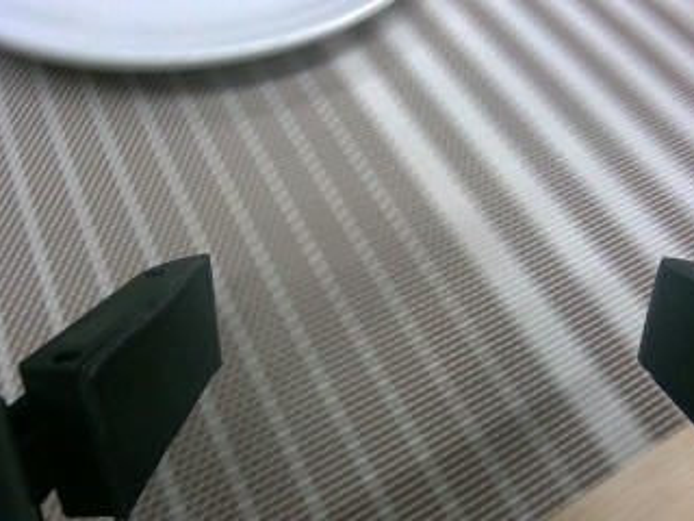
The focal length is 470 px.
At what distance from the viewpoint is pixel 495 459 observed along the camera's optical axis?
104 mm

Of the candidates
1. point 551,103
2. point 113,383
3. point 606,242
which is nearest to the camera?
point 113,383

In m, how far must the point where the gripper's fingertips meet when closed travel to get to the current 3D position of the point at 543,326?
0.034

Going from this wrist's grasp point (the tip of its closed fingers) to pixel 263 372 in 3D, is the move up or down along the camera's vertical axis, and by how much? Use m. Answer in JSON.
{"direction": "down", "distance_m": 0.019}

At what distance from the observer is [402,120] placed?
151 mm

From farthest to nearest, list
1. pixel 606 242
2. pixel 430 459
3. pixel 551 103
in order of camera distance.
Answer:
pixel 551 103 > pixel 606 242 > pixel 430 459

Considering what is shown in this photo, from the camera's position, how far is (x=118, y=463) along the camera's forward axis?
66mm

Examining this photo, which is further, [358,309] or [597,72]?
[597,72]

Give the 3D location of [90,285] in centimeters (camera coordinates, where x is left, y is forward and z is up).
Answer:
(6.6, 12.7, -0.6)

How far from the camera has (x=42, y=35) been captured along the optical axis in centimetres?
14.4

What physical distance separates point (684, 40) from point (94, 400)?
0.720ft

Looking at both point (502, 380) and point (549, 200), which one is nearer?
point (502, 380)

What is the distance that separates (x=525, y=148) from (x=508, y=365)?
2.81 inches

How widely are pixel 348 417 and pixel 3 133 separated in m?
0.134

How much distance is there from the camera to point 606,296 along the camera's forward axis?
0.400 feet

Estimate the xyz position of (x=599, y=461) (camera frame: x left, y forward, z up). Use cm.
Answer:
(-5.8, 10.3, -4.6)

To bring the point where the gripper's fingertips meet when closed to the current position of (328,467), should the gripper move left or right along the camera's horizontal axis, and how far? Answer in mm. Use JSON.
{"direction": "left", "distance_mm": 23}

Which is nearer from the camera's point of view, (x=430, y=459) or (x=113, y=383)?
(x=113, y=383)

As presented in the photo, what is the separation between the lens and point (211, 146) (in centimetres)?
14.7

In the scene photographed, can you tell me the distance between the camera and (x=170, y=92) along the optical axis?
0.158 m

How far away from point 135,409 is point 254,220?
72mm

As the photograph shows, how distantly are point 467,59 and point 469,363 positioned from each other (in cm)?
11.0

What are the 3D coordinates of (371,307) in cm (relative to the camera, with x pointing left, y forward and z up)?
(-0.7, 12.2, -1.2)

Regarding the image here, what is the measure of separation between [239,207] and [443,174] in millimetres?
61

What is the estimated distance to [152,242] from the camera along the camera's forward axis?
132 mm

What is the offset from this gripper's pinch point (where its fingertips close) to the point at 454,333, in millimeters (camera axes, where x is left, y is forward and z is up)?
(-8, 6, -11)

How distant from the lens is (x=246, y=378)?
4.51 inches
